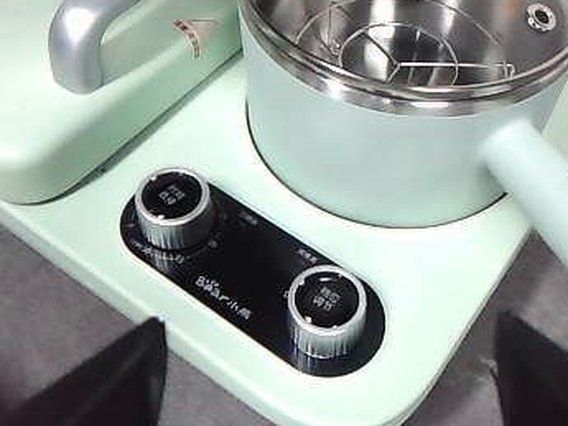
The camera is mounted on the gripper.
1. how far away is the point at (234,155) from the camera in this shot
37.4 centimetres
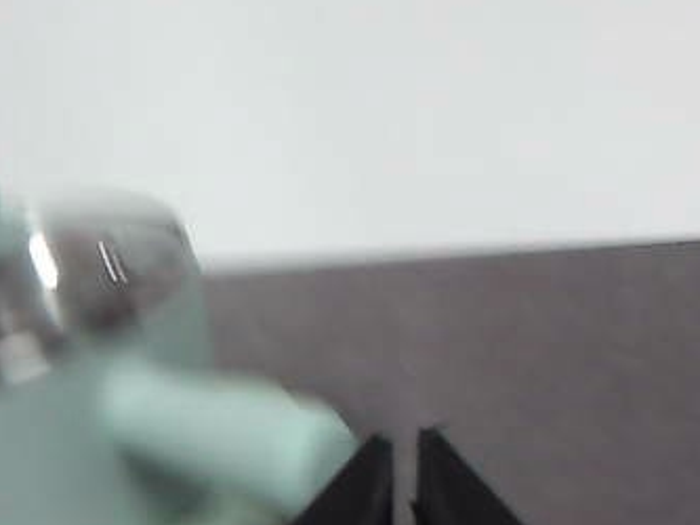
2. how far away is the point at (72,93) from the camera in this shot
75.8 centimetres
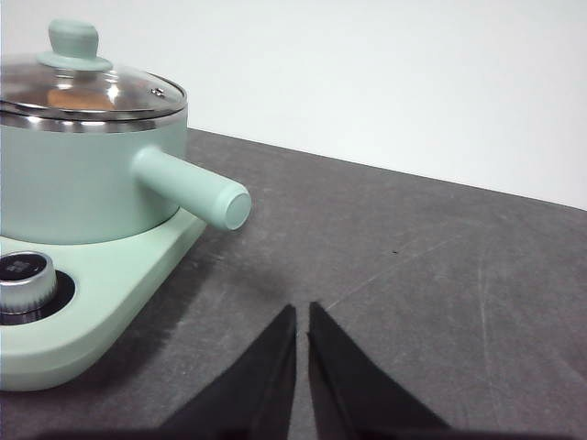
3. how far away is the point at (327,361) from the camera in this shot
8.7 centimetres
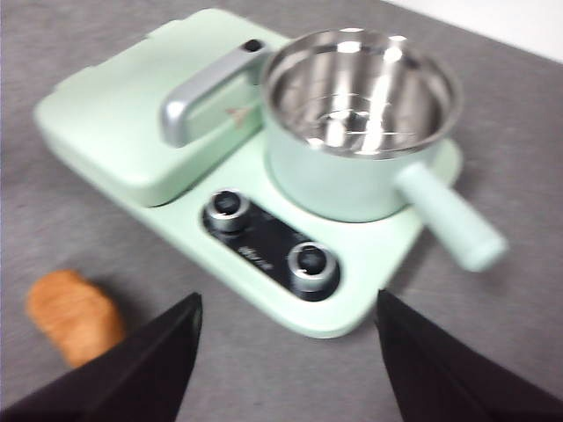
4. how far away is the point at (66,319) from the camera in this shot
29.8 centimetres
